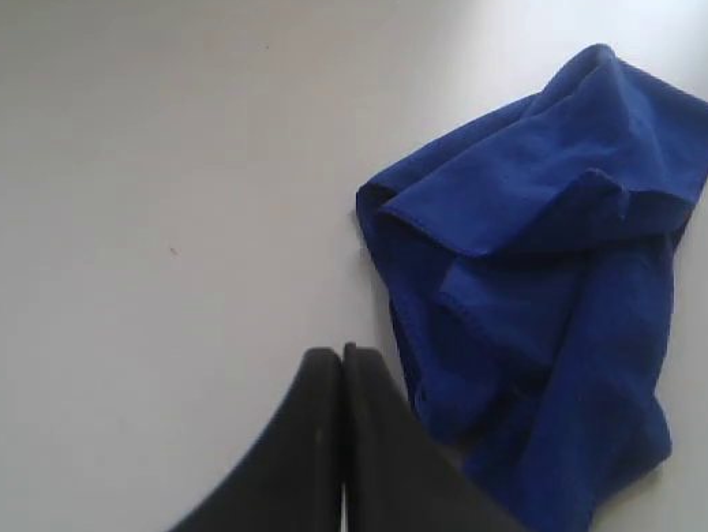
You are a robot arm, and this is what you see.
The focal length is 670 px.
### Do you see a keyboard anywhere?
no

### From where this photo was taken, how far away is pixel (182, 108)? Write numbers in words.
forty-three centimetres

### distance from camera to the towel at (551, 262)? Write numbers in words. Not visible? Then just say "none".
thirty-four centimetres

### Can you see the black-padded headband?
no

